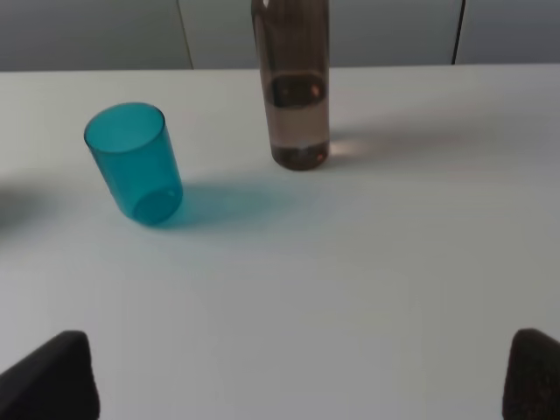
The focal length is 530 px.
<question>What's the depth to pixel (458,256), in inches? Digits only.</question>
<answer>18.2</answer>
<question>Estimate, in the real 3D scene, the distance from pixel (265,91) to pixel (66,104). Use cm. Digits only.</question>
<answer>29.8</answer>
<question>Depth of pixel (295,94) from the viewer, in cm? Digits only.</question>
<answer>48.2</answer>
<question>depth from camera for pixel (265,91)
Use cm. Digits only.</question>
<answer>49.7</answer>
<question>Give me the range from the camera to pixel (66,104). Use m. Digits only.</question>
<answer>0.657</answer>
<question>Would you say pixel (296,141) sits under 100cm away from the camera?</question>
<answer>yes</answer>
